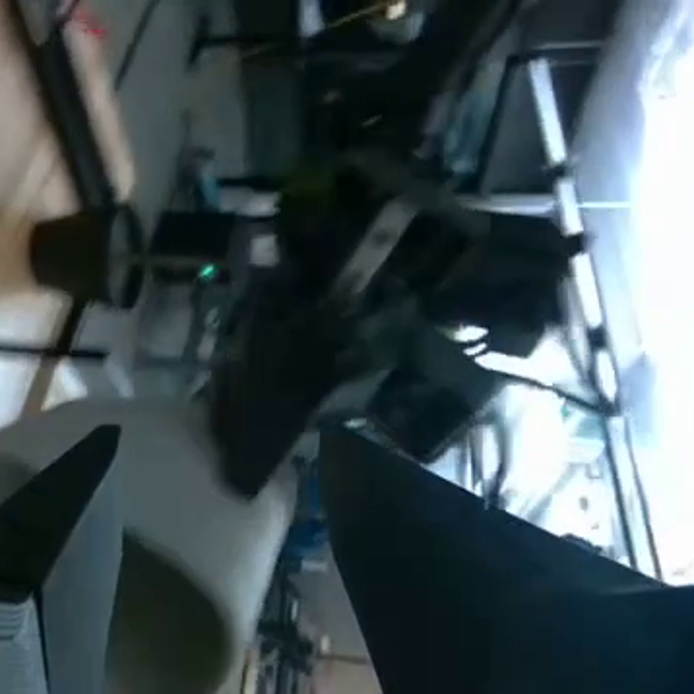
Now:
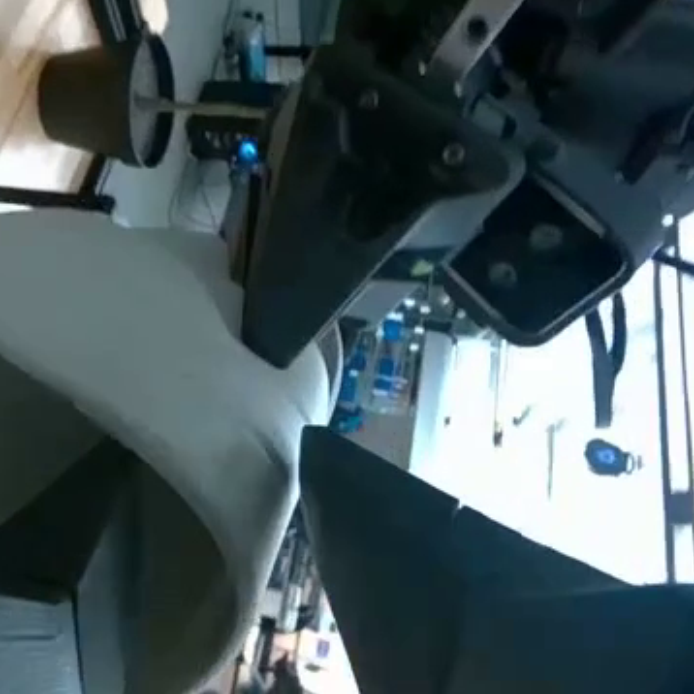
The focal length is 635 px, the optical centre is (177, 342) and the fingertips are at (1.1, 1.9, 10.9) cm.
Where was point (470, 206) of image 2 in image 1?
[363, 384]
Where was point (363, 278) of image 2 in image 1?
[301, 433]
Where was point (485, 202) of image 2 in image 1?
[372, 381]
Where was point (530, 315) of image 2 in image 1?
[421, 443]
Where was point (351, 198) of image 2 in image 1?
[290, 382]
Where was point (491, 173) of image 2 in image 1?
[369, 366]
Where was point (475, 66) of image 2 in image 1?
[360, 294]
